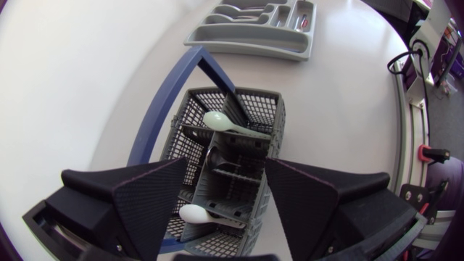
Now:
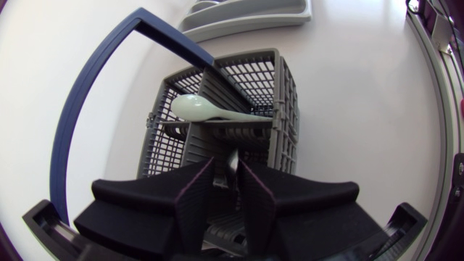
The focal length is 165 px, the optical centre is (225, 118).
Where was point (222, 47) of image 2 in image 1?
[228, 64]
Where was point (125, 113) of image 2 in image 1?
[124, 101]
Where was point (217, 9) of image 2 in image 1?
[230, 27]
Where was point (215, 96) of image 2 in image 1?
[230, 113]
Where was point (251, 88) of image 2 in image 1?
[254, 111]
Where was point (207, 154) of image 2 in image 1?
[220, 153]
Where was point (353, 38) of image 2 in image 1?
[338, 81]
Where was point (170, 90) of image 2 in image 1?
[191, 99]
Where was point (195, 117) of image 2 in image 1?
[218, 128]
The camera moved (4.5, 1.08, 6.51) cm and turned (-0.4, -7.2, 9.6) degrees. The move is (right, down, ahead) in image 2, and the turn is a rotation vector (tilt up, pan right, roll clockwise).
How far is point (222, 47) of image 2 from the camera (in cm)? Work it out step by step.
Same point in image 1: (228, 64)
Lens distortion: too large to triangulate
Estimated depth ≈ 35.0 cm
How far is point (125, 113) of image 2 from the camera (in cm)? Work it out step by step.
Same point in image 1: (124, 101)
Lens distortion: too large to triangulate
Estimated depth ≈ 54.3 cm
